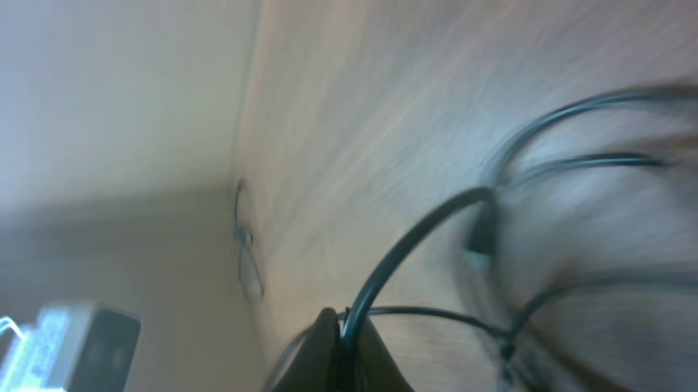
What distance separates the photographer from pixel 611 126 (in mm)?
104

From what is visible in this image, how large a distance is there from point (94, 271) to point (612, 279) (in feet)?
3.152

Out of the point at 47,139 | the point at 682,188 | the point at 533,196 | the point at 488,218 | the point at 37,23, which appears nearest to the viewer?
the point at 682,188

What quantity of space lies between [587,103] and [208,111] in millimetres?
610

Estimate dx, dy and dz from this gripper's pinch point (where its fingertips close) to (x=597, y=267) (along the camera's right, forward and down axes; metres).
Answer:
(0.081, 0.018, -0.011)

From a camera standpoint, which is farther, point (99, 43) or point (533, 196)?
point (99, 43)

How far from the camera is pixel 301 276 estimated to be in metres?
0.428

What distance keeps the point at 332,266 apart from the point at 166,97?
16.28 inches

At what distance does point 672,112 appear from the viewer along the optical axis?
0.298 feet

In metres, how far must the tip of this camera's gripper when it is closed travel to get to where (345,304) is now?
0.229

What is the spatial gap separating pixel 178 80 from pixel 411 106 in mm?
455

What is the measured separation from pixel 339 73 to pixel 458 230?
0.151 m

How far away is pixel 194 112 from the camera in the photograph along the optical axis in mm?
611

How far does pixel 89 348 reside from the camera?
16.2cm

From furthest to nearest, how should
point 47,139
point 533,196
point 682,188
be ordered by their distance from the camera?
point 47,139 → point 533,196 → point 682,188

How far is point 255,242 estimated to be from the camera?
681 millimetres

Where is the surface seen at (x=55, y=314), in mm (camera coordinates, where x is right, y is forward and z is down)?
(-136, 164, 56)

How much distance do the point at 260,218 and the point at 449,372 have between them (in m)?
0.473

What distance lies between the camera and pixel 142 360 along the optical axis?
77.0 centimetres

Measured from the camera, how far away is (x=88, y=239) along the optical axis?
81.5 cm

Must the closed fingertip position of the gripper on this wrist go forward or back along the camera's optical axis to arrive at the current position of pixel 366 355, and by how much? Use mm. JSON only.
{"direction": "back", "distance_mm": 29}

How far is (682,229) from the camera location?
0.092 meters

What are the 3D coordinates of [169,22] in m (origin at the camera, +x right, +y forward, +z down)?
(-0.211, 0.421, -0.208)

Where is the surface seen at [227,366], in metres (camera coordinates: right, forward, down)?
(-0.276, 0.822, 0.401)

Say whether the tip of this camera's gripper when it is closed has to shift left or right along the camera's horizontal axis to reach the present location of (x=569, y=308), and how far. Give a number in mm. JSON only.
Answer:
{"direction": "right", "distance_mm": 79}

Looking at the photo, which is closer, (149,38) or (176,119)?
(149,38)

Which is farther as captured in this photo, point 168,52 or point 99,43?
point 168,52
